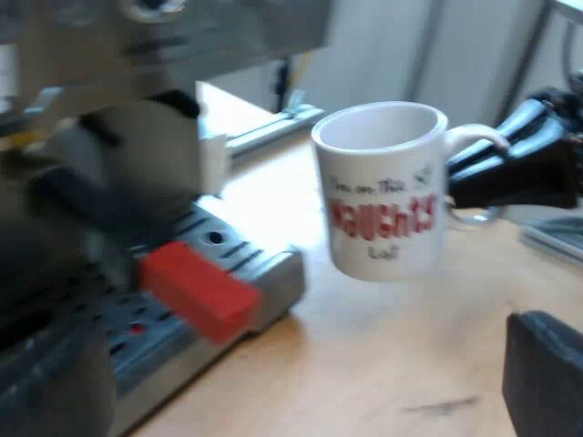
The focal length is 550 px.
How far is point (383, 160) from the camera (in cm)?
31.3
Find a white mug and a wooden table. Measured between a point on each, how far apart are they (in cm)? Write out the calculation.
White mug: pixel (383, 190), depth ≈ 32.4 cm
Wooden table: pixel (392, 355), depth ≈ 45.9 cm
Offset in the image plane ≈ 13.0 cm
Depth offset = 45.9 - 32.4 = 13.5 cm
Total distance = √(offset in the image plane² + depth offset²) = √(13.0² + 13.5²) = 18.7 cm
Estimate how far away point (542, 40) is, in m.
1.335
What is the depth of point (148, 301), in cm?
39.0
